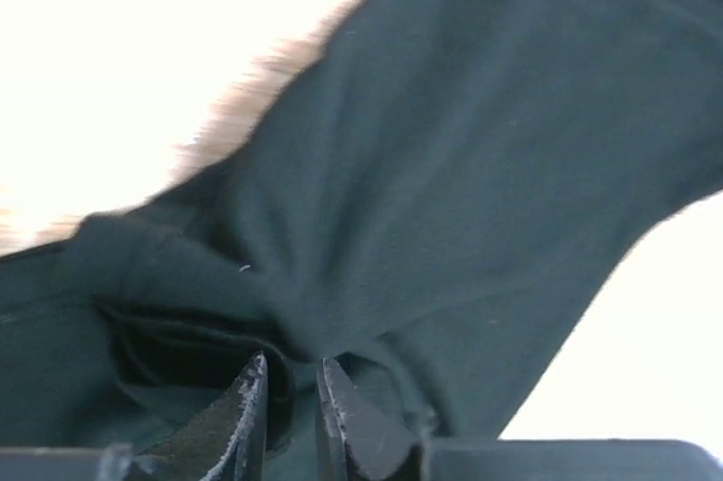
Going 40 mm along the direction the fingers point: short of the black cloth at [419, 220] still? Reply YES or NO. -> YES
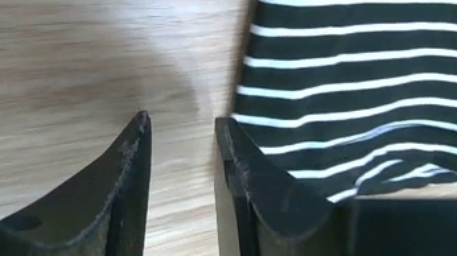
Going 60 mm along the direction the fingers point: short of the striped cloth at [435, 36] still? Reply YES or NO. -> NO
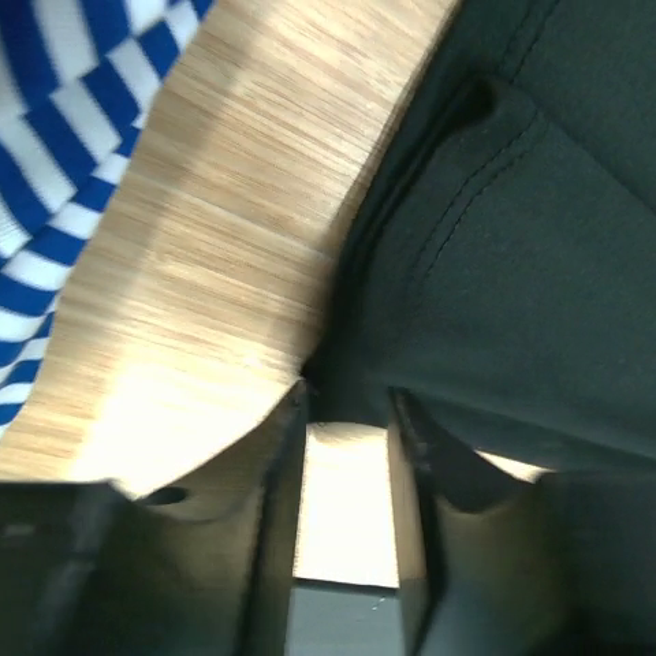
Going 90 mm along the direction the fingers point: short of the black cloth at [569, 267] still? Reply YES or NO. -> NO
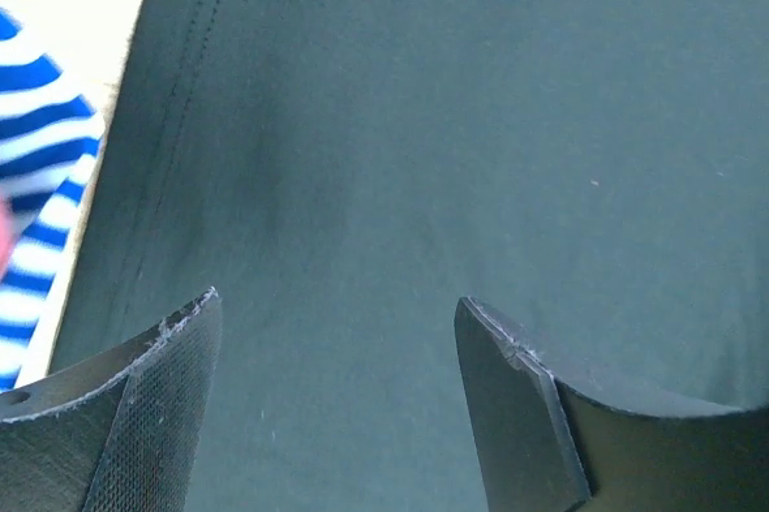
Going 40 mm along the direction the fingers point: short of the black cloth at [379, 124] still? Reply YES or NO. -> YES
